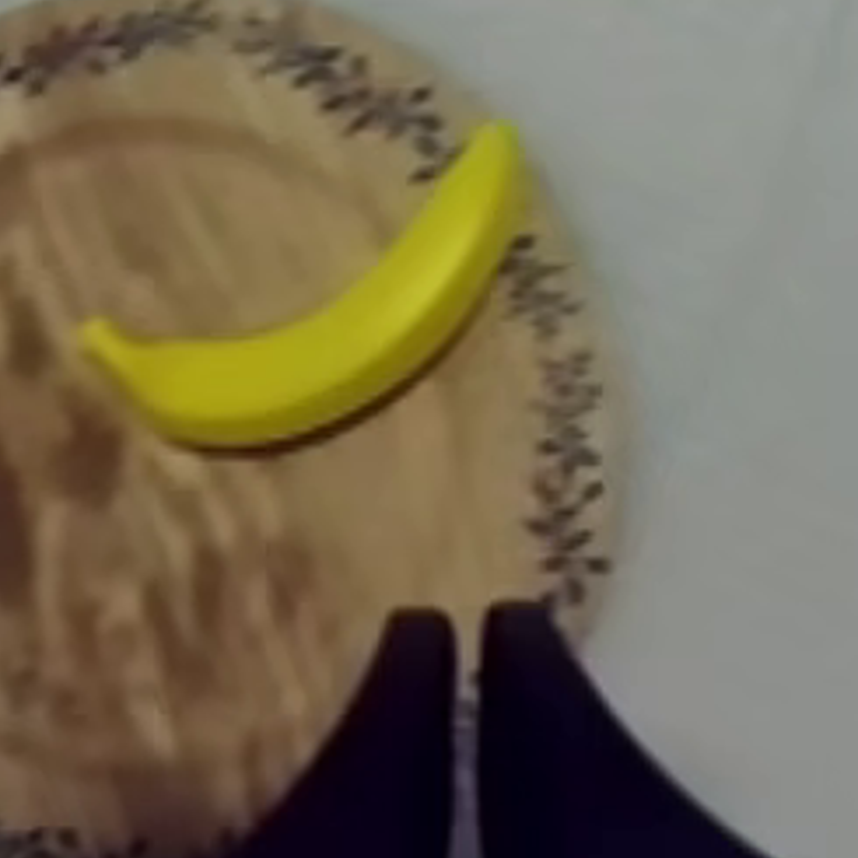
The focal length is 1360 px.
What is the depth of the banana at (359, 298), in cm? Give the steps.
Actual size ~ 13.2 cm
Edge pixels: (137, 408), (520, 220)
Apparent size = sqrt((520 - 137)**2 + (408 - 220)**2) = 427 px
Depth = focal length * actual size / apparent size = 1360 * 13.2 / 427 = 42.0 cm
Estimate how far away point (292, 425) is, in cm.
41.0
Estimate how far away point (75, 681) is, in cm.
40.4
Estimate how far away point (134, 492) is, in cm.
41.6
